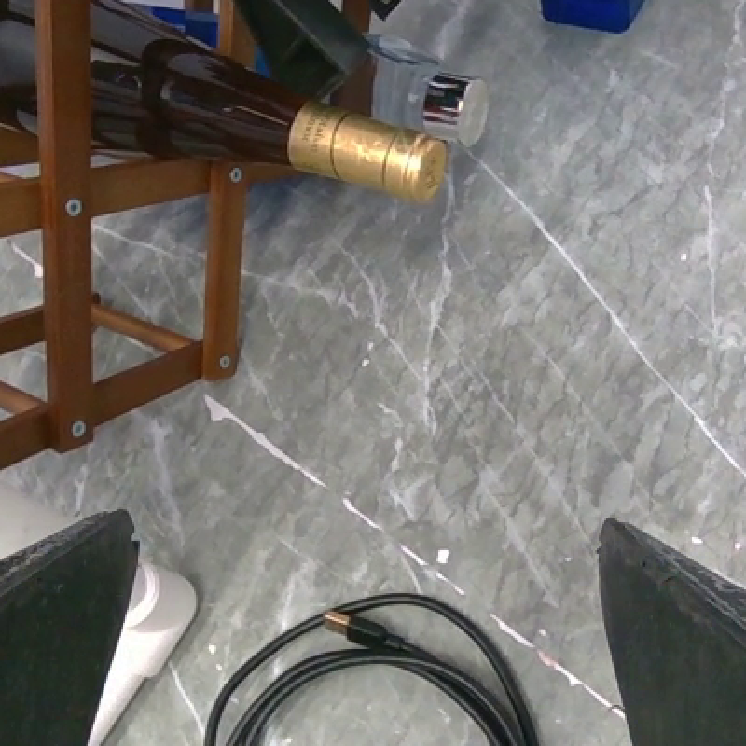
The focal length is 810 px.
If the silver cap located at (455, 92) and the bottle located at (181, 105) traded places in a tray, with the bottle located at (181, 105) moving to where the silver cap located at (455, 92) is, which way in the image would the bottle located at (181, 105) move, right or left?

Right

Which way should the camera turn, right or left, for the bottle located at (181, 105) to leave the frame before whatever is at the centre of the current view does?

Right

